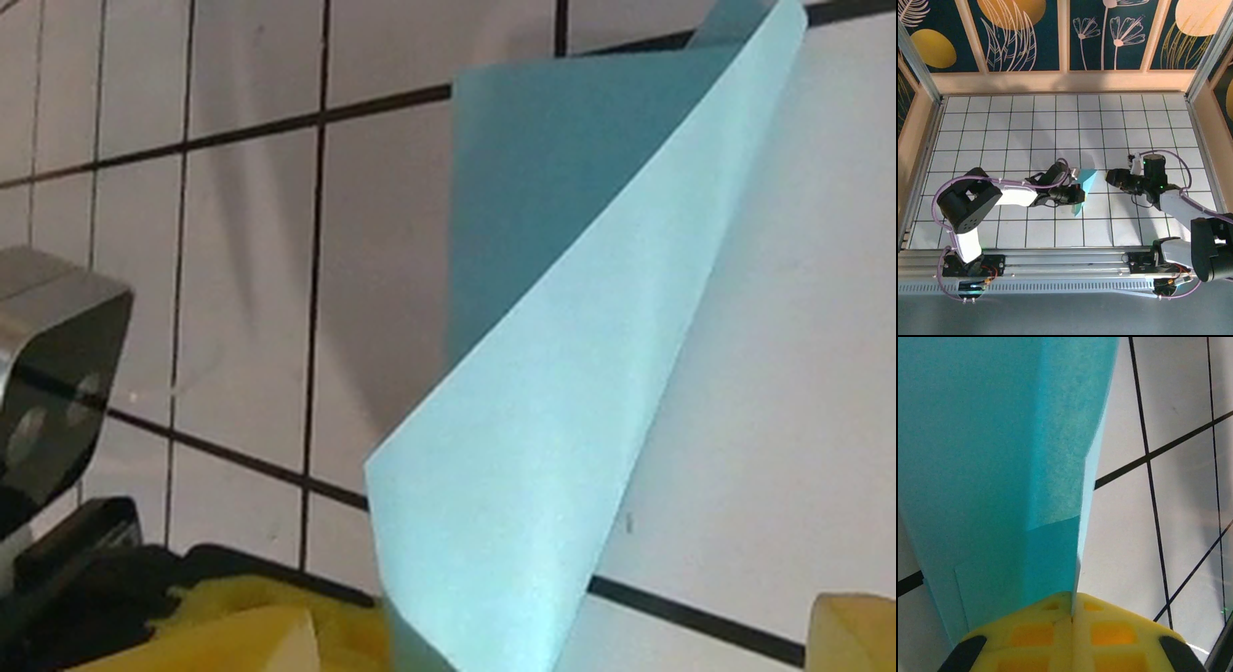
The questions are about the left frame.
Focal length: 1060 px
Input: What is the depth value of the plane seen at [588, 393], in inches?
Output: 6.9 in
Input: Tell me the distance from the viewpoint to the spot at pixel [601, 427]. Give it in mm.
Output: 180 mm
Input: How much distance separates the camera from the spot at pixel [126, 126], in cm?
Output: 42.4 cm
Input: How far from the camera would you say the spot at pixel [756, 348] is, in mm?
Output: 169 mm
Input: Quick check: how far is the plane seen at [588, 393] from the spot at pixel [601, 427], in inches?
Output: 0.3 in
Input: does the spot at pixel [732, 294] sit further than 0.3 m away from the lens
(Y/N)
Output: N
